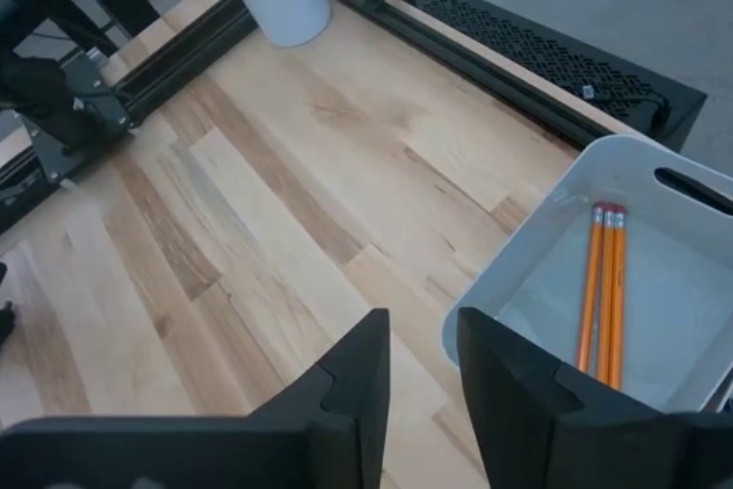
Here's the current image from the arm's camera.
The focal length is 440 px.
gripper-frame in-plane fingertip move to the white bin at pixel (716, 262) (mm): right: 229, down: 65
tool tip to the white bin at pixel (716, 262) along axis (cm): 19.4
